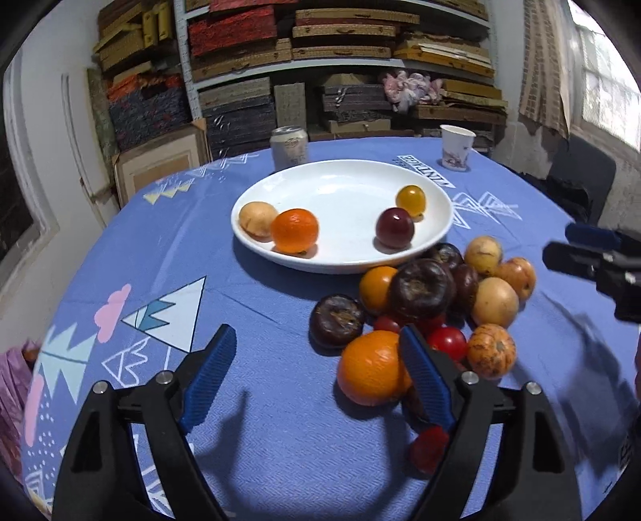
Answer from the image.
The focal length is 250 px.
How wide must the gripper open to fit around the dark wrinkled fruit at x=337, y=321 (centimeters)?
3.7 cm

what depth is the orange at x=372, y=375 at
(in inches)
4.5 in

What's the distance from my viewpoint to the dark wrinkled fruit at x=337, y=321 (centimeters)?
16.5 cm

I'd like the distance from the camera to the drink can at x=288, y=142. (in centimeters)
37.0 cm

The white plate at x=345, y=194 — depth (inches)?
13.3 in

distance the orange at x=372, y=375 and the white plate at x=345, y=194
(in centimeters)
27.3 cm

